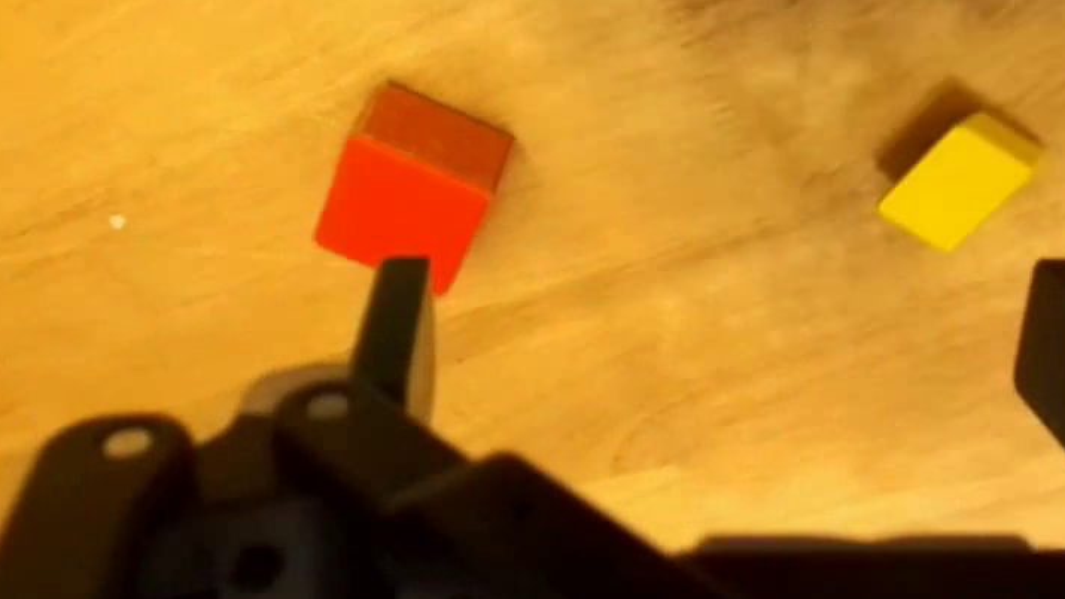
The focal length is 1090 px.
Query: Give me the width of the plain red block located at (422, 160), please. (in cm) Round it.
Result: 4 cm
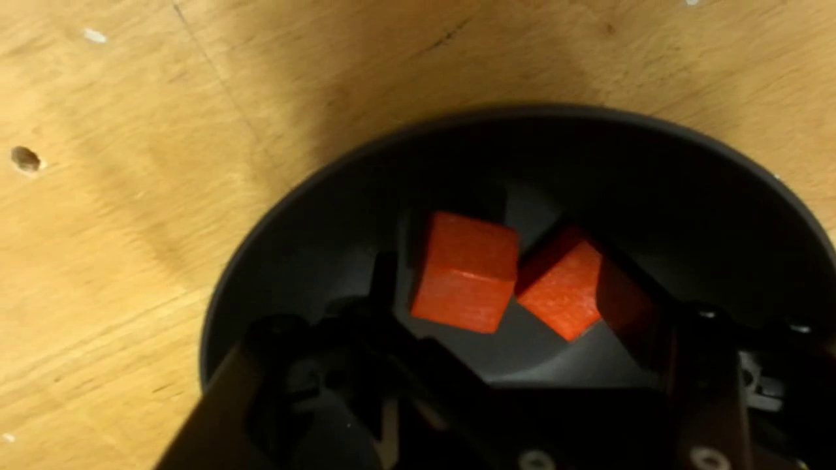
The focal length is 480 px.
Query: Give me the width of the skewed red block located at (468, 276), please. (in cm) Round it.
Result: 3 cm
